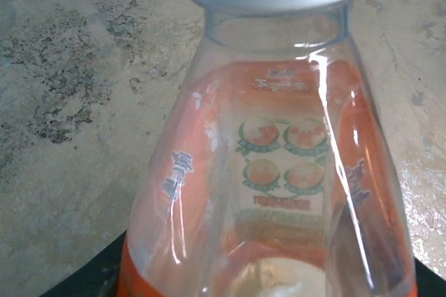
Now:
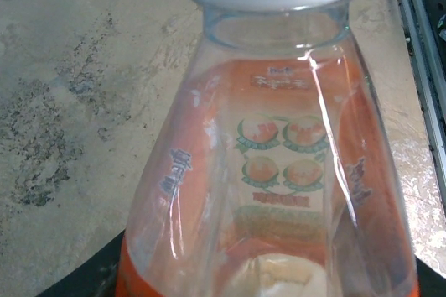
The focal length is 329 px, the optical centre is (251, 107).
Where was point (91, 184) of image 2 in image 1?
[113, 134]
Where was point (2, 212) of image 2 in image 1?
[15, 139]
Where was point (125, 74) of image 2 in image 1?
[168, 27]
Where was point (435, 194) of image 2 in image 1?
out of view
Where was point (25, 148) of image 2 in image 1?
[51, 78]
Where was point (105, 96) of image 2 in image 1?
[143, 46]
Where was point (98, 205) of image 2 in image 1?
[116, 158]
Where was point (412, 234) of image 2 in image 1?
[440, 273]
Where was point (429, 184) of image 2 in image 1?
out of view
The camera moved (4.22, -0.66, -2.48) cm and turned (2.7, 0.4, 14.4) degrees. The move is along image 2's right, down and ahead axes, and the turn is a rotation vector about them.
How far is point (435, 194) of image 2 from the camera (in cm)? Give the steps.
In image 1: out of view, so can't triangulate
Depth ≈ 30.5 cm
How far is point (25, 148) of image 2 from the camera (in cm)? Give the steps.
In image 1: (51, 78)
Lens distortion: small
Without the rotation = (51, 78) rotated by (-2.7, -0.4, -14.4) degrees = (49, 144)
Parallax in x = 49 - 25 = 24 px
Pixels from centre = 49 - 251 = -202 px
Depth = (focal length · move right - pixels from centre · move ahead) / parallax = (329 · 4.22 - (-202) · (-2.48)) / 24 = (1388.38 - 500.96) / 24 = 887.42 / 24 = 37.0 cm
